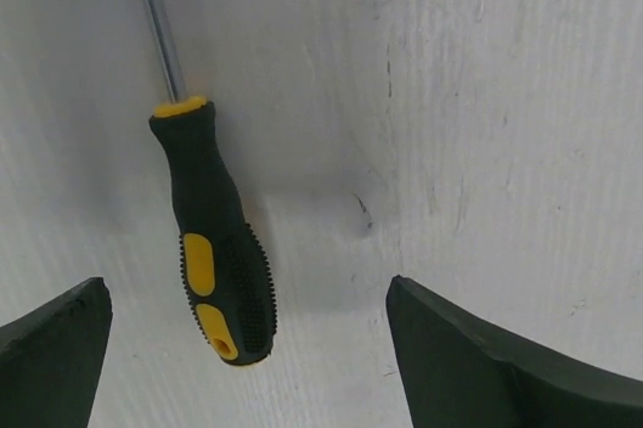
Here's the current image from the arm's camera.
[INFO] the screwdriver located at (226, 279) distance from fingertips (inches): 0.3
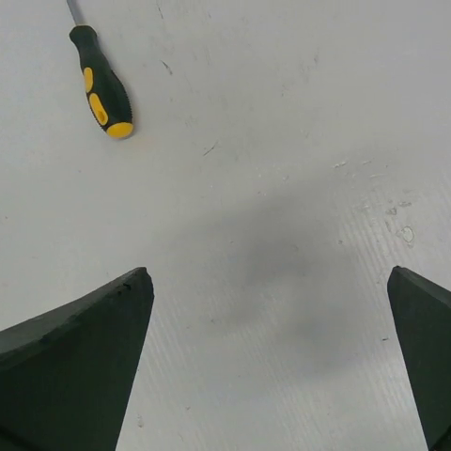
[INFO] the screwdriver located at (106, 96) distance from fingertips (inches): 7.6
